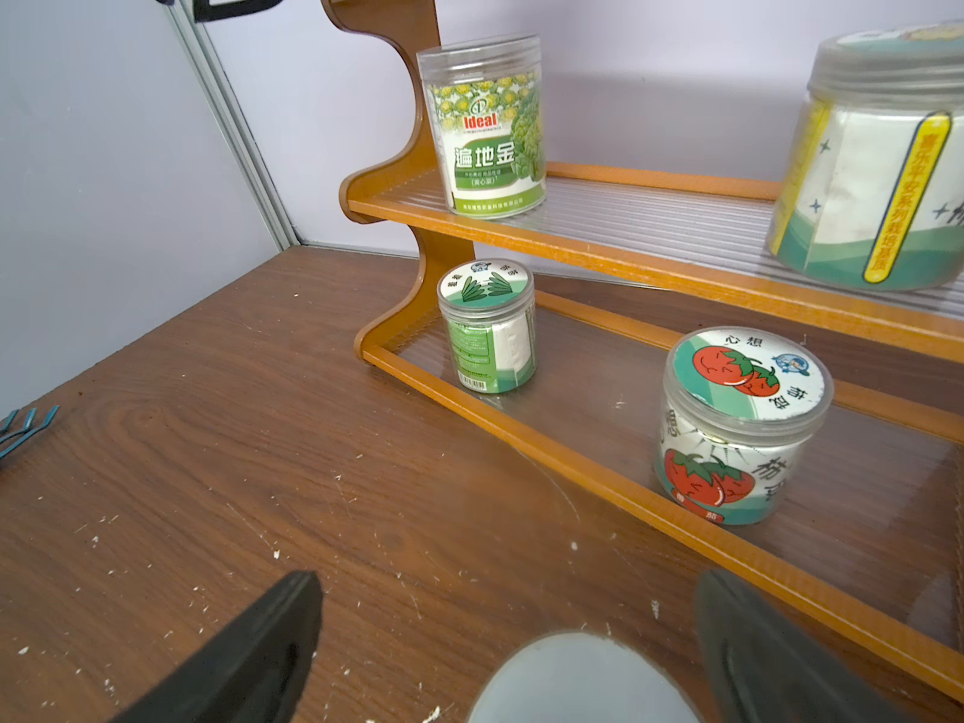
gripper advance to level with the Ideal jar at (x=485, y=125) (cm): 24.1
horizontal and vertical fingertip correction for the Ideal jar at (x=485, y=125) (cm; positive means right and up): (-0.5, 10.0)
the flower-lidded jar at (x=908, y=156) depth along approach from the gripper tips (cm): 11.4
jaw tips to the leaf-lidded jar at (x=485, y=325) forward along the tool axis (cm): 24.2
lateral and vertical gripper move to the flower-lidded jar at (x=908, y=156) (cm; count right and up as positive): (16.2, 8.6)
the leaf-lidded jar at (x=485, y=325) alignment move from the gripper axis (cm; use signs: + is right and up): (-0.5, -3.1)
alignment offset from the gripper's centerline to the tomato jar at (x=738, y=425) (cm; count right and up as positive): (12.9, -3.3)
